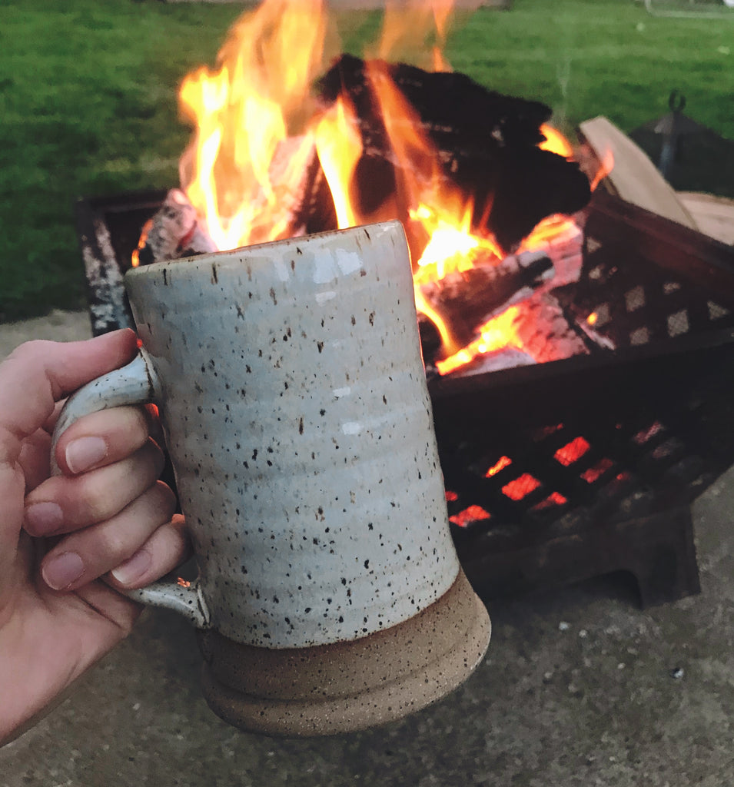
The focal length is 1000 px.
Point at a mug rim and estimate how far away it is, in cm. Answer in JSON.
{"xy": [264, 244], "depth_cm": 29.8}
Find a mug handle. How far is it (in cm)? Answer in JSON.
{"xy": [105, 399], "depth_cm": 32.7}
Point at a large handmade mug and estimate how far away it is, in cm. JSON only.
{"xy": [304, 478], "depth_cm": 30.4}
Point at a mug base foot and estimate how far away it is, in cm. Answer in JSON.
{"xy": [349, 673], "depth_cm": 32.4}
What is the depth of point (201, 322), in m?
0.30
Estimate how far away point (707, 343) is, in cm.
47.0
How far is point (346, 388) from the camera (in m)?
0.30
